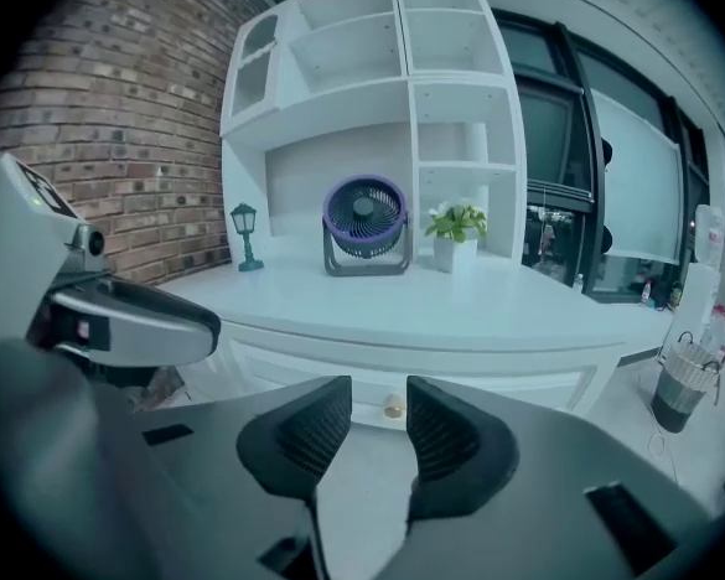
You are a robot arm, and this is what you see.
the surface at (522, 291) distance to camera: 24.2 centimeters.
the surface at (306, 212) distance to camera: 85.3 centimeters.
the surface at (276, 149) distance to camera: 76.2 centimeters.
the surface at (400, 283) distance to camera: 31.7 centimeters.
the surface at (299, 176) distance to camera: 80.1 centimeters.
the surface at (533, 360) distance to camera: 14.6 centimeters.
